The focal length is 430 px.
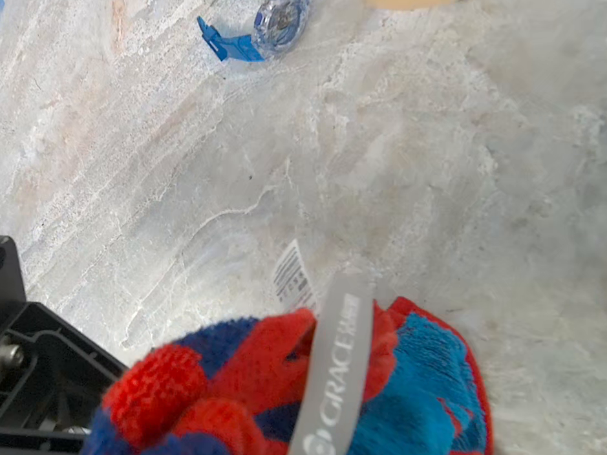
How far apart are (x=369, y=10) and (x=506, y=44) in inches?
3.17

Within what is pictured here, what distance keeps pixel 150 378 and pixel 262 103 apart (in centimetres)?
27.3

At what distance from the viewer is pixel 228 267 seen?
1.021 feet

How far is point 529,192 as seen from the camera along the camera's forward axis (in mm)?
267

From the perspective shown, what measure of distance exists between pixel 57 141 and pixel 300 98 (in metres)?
0.247

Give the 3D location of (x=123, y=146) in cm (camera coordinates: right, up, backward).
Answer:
(-15.7, 6.8, -36.3)

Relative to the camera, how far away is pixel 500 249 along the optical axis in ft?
0.872

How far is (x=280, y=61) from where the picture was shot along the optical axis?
0.327 m

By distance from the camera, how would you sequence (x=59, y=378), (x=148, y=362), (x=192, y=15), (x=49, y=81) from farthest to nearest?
(x=49, y=81)
(x=192, y=15)
(x=59, y=378)
(x=148, y=362)

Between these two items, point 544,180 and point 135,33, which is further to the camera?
point 135,33

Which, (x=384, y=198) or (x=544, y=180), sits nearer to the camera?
(x=544, y=180)

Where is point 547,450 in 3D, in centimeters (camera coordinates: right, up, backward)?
(11.2, -10.2, -24.3)

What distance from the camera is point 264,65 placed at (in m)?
0.330

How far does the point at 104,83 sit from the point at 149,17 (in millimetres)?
67

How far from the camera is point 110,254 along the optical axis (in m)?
0.348

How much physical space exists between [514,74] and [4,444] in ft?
0.945

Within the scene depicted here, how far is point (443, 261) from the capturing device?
0.893 ft

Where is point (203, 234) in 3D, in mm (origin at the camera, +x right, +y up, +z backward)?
(-76, -5, -322)

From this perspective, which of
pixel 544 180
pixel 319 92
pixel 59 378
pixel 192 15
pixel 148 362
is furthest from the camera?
pixel 192 15

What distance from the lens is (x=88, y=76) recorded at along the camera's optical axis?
392 mm

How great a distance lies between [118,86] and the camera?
376mm

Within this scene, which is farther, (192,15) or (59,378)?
(192,15)

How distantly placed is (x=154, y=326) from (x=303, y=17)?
235mm
